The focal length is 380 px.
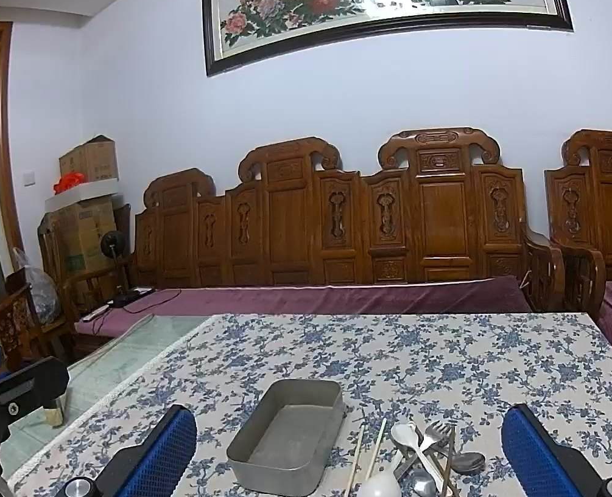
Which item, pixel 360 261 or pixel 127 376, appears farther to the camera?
pixel 360 261

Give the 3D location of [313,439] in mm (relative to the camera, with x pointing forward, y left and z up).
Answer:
(516, -7, -287)

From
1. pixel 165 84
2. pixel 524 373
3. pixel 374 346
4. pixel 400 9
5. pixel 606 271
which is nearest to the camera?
pixel 524 373

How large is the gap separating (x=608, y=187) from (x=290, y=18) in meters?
1.668

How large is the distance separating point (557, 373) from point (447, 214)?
1.021 metres

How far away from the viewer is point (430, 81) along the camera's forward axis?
4.858ft

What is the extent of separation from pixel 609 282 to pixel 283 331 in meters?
1.289

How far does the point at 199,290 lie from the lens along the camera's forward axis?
1.915 metres

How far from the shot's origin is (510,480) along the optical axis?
0.353 m

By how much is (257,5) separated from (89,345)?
1.896m

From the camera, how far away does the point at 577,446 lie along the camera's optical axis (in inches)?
14.49

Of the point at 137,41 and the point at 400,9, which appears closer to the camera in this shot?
the point at 400,9

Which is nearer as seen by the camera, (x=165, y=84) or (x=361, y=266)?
(x=361, y=266)

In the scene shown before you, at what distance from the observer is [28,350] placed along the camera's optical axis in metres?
1.472

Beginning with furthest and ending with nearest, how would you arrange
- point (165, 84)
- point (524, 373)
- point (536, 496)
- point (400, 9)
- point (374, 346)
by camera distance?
point (165, 84) > point (400, 9) > point (374, 346) > point (524, 373) > point (536, 496)

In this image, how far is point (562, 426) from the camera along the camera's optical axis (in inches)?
16.35

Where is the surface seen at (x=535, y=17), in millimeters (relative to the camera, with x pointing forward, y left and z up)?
(1211, -957, 1095)

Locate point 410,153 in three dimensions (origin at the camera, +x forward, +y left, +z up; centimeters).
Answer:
(155.4, -43.9, 42.2)

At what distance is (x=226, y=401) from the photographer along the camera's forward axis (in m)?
0.659

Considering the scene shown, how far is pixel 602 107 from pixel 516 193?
2.014 ft

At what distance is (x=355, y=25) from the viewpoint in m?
1.539

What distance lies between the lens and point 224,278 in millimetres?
1913

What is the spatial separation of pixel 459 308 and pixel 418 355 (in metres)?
0.549
